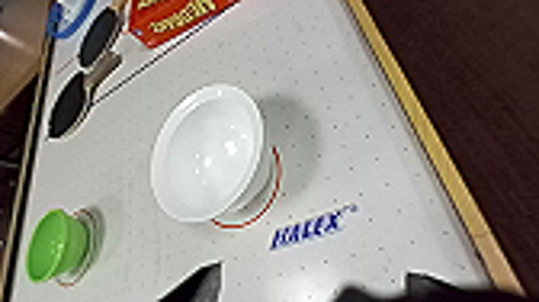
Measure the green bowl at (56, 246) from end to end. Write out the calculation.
Real size ≈ 10.8 cm
Edges: (40, 280), (71, 217)
Size in the image = √((71 - 40)² + (280 - 217)²) = 70 px
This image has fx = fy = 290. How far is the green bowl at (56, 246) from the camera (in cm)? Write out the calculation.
Distance from the camera = focal length × real size / size in the image = 290 × 10.8 / 70 = 44.7 cm
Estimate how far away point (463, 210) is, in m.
0.21
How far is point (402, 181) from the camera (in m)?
0.25
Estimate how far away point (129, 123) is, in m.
0.51
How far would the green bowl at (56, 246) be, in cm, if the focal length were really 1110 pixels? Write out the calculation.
Distance from the camera = focal length × real size / size in the image = 1110 × 10.8 / 70 = 171.3 cm
